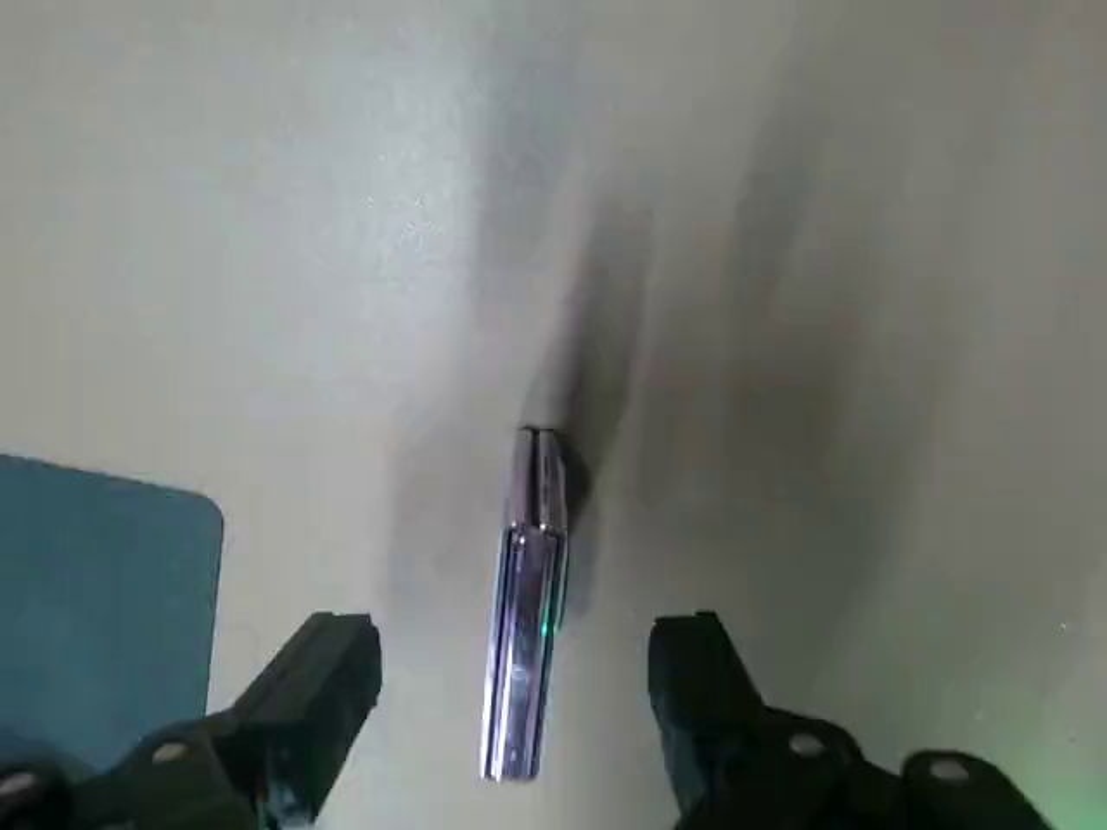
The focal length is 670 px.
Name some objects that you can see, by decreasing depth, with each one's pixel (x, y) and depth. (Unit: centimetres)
- teal flat mat: [108, 585]; 25.0 cm
- silver metallic pen: [528, 602]; 15.9 cm

